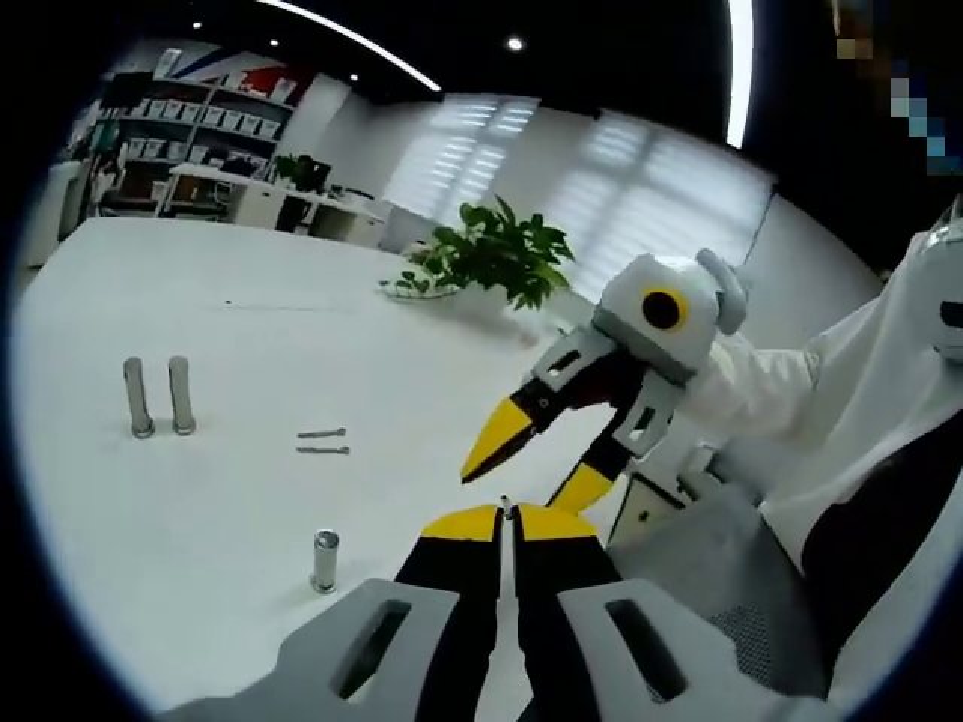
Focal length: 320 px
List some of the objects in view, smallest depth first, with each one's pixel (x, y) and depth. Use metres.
1. silver metal cylinder: [325, 545], 0.128 m
2. green potted plant: [492, 248], 0.776 m
3. white window blind: [634, 187], 2.138 m
4. white window blind: [453, 158], 2.998 m

